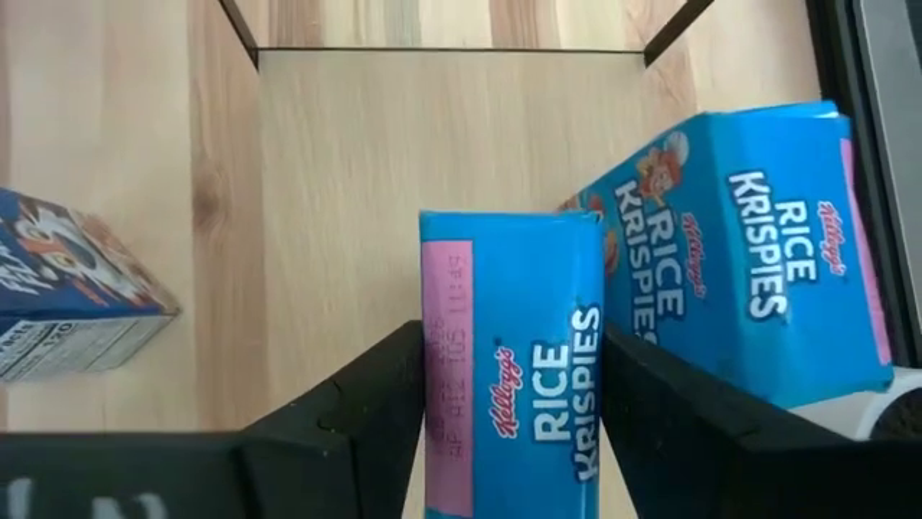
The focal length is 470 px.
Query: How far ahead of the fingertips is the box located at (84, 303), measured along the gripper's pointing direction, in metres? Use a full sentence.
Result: Projected onto the approach axis, the distance from the fingertips to the box located at (84, 303) comes to 0.062 metres.
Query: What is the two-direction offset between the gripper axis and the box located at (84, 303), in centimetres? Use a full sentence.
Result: In the gripper frame, pointing the fingers straight at the box located at (84, 303) calls for a shift of 15.4 centimetres left and 2.0 centimetres down.
